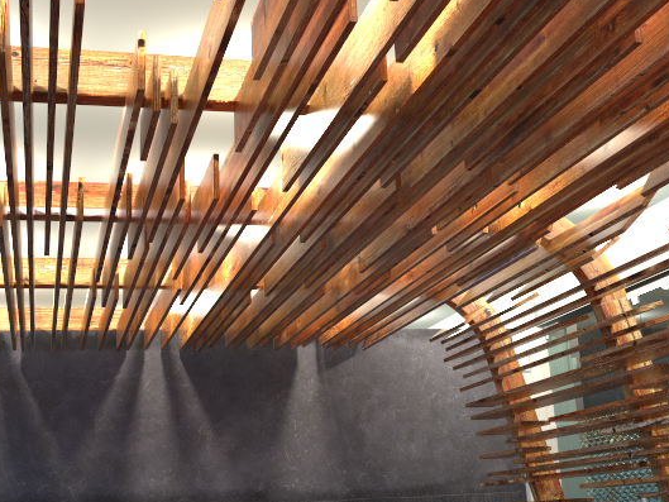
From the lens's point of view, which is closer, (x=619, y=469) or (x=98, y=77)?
(x=98, y=77)

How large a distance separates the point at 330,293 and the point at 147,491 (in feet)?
8.03

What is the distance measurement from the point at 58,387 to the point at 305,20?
6080 mm

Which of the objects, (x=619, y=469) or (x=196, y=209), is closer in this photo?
(x=196, y=209)

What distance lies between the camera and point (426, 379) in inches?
367

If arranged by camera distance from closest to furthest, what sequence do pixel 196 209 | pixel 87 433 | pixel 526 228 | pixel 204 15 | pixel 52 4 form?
pixel 52 4 → pixel 204 15 → pixel 196 209 → pixel 526 228 → pixel 87 433

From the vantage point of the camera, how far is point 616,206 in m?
5.43

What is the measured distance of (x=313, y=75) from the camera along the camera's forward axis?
3556 millimetres

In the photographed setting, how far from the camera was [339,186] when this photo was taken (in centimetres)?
465

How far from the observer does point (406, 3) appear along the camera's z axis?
3085mm

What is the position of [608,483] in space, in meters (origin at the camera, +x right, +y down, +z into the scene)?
(1.52, 1.28, 6.25)

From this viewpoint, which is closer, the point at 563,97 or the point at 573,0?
the point at 573,0

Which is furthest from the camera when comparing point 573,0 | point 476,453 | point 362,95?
point 476,453

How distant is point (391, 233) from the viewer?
5754mm

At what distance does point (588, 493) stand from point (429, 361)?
5.37ft

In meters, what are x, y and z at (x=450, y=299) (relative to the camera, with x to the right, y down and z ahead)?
(0.75, 0.30, 7.18)

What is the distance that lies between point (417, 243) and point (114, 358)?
3766mm

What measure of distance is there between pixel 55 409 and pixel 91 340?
0.58 m

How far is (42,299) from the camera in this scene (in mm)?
9820

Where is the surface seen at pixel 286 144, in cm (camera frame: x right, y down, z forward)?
(-20, -45, 465)

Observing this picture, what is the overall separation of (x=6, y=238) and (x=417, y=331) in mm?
4506

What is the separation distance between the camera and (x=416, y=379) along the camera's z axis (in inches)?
366

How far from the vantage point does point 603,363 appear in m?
5.97
